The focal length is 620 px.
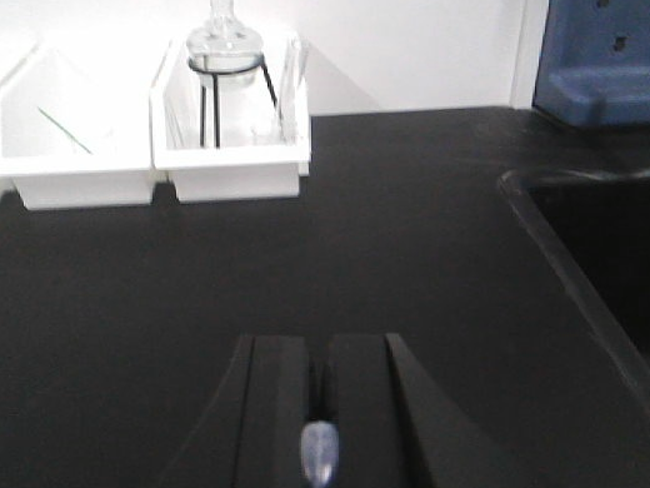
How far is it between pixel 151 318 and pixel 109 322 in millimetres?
33

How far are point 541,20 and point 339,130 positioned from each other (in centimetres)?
28.6

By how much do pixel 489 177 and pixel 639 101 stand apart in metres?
0.22

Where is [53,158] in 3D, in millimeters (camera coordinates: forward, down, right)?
(590, -83, -261)

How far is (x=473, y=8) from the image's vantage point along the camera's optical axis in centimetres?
76.0

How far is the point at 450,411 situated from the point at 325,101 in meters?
0.76

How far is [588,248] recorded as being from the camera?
1.898 ft

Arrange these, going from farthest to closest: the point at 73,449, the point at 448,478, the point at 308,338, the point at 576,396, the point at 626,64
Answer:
1. the point at 626,64
2. the point at 308,338
3. the point at 576,396
4. the point at 73,449
5. the point at 448,478

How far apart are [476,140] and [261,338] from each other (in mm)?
679

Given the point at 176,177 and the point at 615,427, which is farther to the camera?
the point at 176,177

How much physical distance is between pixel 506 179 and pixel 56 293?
0.46 m

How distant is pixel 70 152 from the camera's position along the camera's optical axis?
0.69 meters

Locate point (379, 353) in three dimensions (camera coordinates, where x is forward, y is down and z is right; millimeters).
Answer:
(110, 19, 10)

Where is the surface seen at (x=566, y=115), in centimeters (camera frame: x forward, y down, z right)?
(74.5, -15.5, 29.2)

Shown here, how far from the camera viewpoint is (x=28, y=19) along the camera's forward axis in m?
0.72

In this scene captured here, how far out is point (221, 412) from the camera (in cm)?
9.4

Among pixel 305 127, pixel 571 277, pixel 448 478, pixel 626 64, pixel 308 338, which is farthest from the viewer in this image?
pixel 626 64

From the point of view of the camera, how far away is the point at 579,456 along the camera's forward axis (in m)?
0.39

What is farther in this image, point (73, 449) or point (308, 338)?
point (308, 338)

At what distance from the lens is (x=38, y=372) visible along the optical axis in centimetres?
44.9

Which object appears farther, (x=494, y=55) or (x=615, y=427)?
(x=494, y=55)

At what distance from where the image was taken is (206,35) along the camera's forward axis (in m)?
0.62

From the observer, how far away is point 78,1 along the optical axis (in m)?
0.71
